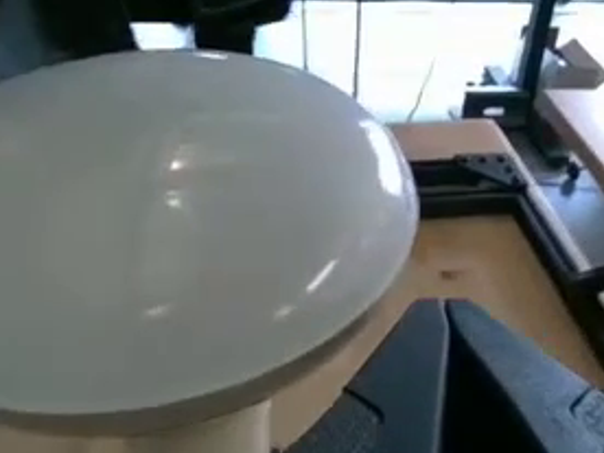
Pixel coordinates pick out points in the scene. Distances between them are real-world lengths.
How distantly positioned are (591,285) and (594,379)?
82 mm

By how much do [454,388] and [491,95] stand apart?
2403mm

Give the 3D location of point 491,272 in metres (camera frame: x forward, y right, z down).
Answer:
(0.594, 0.163, 0.039)

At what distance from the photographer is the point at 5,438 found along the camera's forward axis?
18.40 inches

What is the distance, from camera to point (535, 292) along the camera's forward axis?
574mm

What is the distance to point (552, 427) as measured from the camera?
2.51 inches

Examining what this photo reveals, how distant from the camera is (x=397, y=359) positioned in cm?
8.1

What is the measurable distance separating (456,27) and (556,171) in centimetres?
109.4

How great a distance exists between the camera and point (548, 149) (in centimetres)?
220.6

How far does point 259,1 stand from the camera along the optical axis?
251 millimetres

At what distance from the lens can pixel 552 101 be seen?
2.967 feet

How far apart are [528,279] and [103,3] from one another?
18.10 inches

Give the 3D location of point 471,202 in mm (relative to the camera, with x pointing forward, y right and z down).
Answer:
(658, 162, -23)

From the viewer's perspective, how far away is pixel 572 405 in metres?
0.068

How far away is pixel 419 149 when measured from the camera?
73.6cm

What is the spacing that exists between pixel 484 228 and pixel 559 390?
0.590 m

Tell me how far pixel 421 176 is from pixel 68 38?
0.506 meters

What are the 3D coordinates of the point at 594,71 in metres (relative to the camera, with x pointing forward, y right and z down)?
(2.381, 1.030, -0.548)
